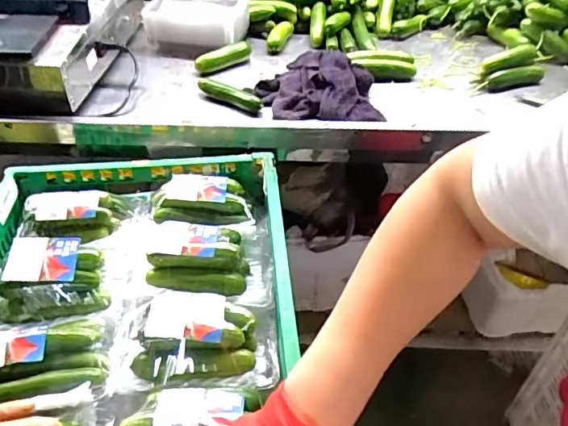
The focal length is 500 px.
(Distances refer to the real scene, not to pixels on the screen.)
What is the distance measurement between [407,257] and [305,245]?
676 millimetres

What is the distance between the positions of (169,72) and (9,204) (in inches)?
16.37

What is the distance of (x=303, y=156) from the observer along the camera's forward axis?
82.3cm

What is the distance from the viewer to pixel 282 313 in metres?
0.541

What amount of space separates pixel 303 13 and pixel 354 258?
541 millimetres

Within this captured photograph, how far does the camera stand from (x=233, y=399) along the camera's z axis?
1.556ft

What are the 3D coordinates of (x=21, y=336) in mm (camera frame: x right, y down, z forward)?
(-280, 132, 523)

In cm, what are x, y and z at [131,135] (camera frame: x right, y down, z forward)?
(-26.7, -13.4, 86.3)

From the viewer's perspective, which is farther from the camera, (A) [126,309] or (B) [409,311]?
(A) [126,309]

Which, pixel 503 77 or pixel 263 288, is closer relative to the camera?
pixel 263 288

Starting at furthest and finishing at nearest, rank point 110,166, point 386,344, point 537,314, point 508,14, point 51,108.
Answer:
point 537,314, point 508,14, point 51,108, point 110,166, point 386,344

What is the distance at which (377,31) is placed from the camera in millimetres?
1087

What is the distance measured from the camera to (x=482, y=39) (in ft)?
3.446

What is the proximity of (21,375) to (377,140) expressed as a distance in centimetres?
56.9

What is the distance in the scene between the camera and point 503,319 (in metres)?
1.181

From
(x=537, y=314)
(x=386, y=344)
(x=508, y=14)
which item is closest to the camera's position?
(x=386, y=344)

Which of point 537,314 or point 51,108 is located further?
point 537,314

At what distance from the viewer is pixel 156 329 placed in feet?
1.716

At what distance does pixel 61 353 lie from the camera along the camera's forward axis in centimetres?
52.5

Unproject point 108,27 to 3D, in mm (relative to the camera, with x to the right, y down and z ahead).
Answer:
(-364, -384, 1023)

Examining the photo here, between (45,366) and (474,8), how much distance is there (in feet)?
3.348

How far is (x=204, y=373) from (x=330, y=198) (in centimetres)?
65.5

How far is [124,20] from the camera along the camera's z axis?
42.18 inches
